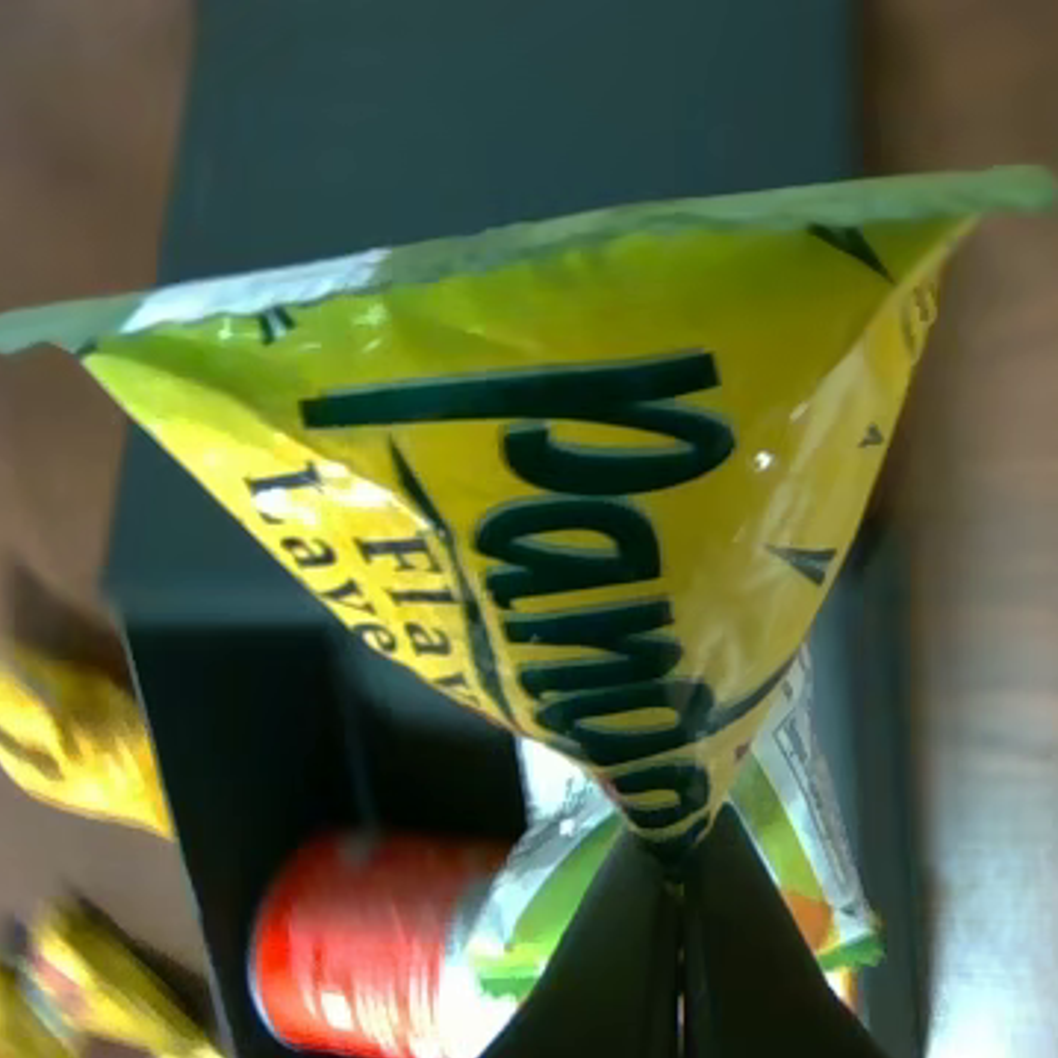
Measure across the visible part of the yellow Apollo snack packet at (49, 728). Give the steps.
Actual span ≈ 4.8 cm
Endpoints: (29, 791), (71, 665)
Apparent span = √((71 - 29)² + (791 - 665)²) = 133 px
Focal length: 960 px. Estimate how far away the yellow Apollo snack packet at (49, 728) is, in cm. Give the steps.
Depth = focal length · actual span / apparent span = 960 · 4.8 / 133 = 34.6 cm
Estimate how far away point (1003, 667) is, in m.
0.26
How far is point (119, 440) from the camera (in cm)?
34.6
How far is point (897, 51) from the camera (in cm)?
23.2
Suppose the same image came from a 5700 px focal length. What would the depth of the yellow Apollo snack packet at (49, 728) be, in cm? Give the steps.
Depth = focal length · actual span / apparent span = 5700 · 4.8 / 133 = 205.7 cm
